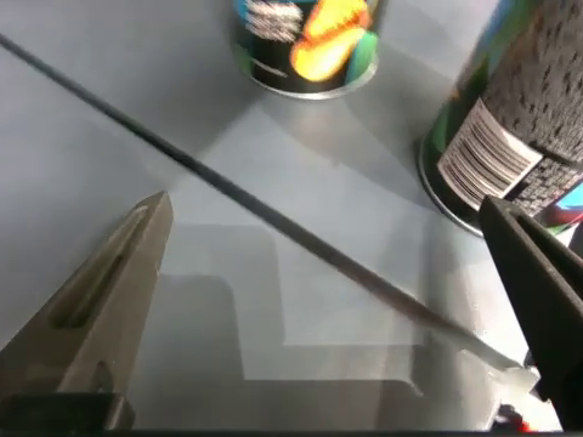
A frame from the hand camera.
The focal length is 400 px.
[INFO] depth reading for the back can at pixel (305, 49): 16.3 cm
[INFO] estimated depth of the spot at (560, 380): 8.6 cm
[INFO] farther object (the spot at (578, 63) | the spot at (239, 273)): the spot at (239, 273)
